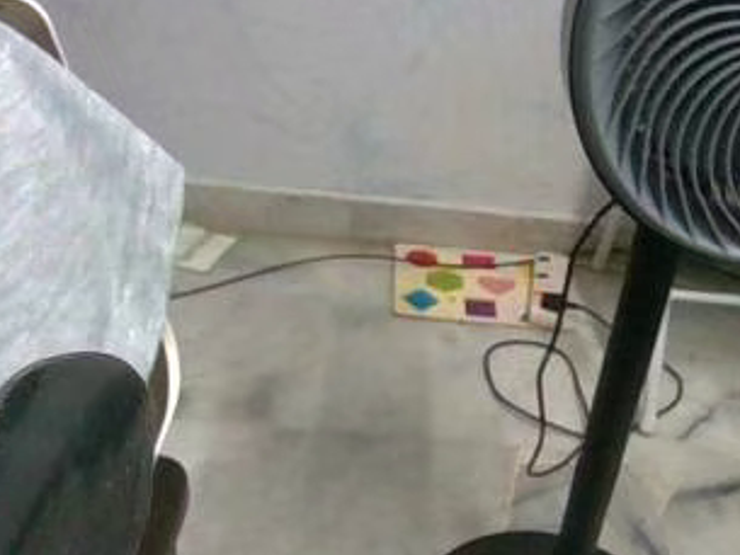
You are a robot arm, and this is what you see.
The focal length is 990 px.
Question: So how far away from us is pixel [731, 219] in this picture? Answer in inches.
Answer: approx. 23.1 in

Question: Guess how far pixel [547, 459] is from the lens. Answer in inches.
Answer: approx. 48.0 in

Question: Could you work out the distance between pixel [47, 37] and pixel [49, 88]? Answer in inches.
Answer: approx. 3.1 in

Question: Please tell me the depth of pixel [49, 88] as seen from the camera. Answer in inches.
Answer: approx. 13.7 in

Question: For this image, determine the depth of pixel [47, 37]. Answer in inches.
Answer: approx. 16.4 in

